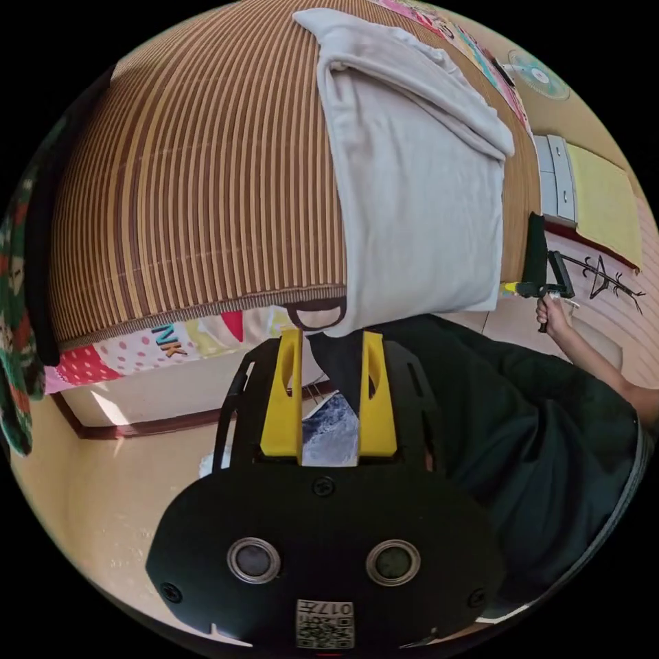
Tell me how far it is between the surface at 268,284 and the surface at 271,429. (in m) 0.149 meters
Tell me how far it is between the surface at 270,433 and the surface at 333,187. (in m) 0.217 meters
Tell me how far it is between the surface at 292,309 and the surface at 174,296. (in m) 0.123 meters
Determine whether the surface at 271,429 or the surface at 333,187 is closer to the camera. The surface at 271,429
